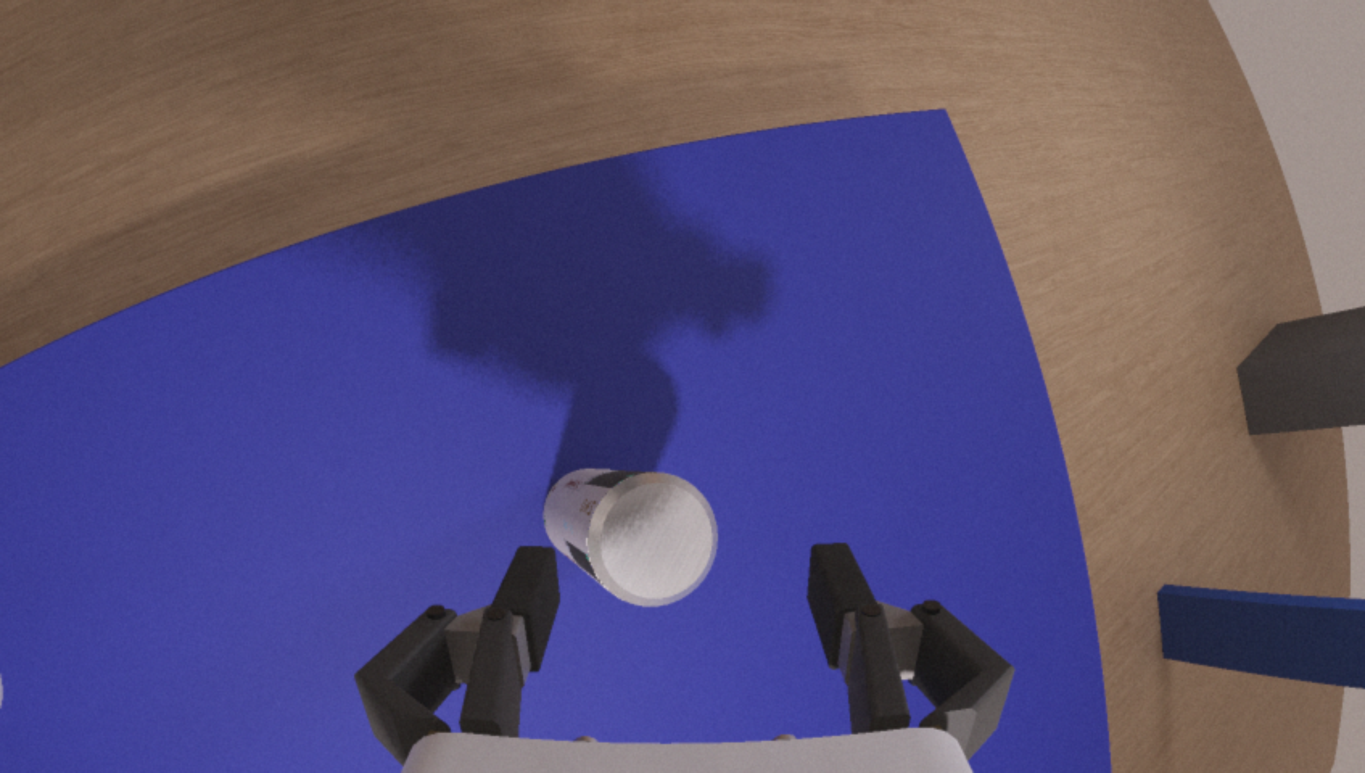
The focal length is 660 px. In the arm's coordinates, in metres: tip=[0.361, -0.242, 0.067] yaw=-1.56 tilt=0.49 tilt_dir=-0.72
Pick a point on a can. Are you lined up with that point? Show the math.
Can: at (633, 532)
Going straight down, the gripper lands at: (623, 547)
Gap right in the picture ≈ 0.004 m
Gap up in the picture ≈ 0.006 m
Picture right, in the arm's axes = (cos(yaw), sin(yaw)) = (cos(-1.56), sin(-1.56)) = (0.011, -1.000)
Picture up, in the arm's axes = (-sin(yaw), cos(yaw)) = (1.000, 0.011)
Move = gap right * picture right + gap up * picture up = 0.004 * (0.011, -1.000) + 0.006 * (1.000, 0.011) = (0.006, -0.004) m
Goal = tip + move = (0.361, -0.242) + (0.006, -0.004) = (0.367, -0.246) m
Length of the move = sqrt(0.006^2 + (-0.004)^2) = 0.007 m
Lined up (within 0.02 m)? 0.007 < 0.02, so yes
